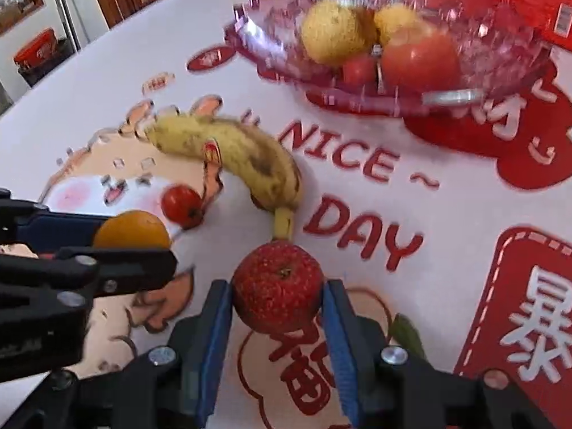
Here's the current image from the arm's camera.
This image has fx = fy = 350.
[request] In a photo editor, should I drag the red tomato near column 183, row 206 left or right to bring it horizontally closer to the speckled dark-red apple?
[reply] Right.
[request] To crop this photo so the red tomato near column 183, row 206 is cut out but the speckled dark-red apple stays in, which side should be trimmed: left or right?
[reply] Left.
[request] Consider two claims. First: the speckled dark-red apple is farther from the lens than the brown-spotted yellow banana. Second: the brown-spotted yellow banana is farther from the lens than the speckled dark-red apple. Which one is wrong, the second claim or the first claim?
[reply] The first claim.
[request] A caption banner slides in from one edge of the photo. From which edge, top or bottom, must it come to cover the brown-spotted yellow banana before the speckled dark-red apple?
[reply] Top.
